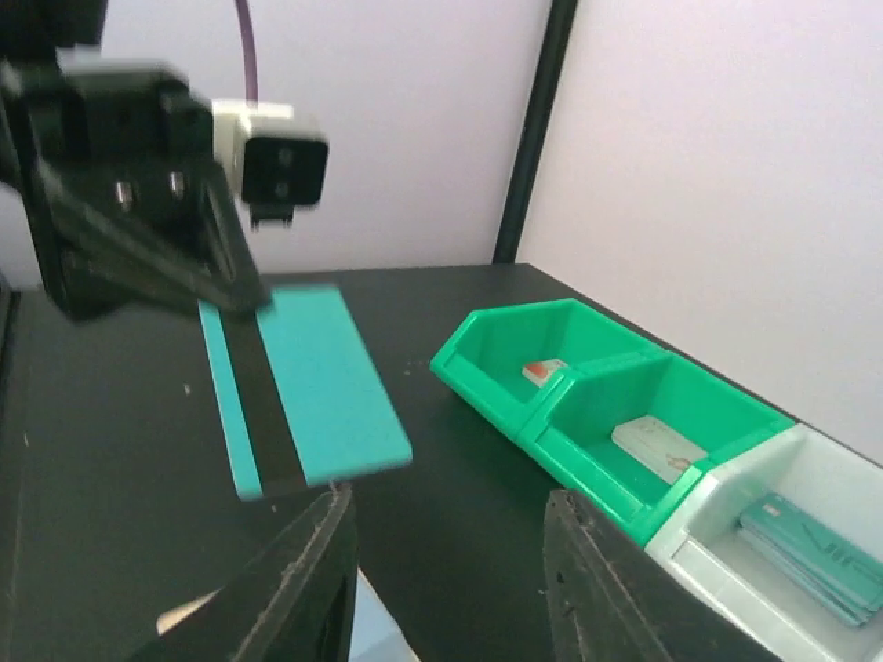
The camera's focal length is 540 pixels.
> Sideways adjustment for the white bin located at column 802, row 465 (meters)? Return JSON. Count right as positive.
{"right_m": 0.273}
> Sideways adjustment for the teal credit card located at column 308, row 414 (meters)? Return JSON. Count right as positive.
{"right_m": -0.044}
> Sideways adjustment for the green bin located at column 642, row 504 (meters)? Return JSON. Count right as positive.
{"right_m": 0.128}
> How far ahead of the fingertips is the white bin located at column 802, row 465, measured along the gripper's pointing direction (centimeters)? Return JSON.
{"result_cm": 25.7}
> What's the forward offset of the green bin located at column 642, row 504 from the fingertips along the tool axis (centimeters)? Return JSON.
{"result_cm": 19.7}
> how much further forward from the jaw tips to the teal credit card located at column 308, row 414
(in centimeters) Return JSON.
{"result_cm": 6.9}
